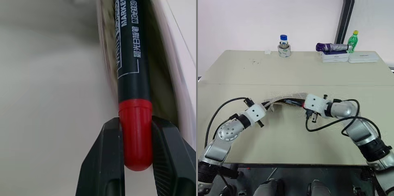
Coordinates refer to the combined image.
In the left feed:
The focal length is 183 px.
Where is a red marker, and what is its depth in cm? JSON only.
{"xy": [129, 56], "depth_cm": 10.0}
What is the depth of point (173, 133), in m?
0.077
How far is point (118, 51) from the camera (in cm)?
10.6
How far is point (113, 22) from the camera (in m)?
0.118
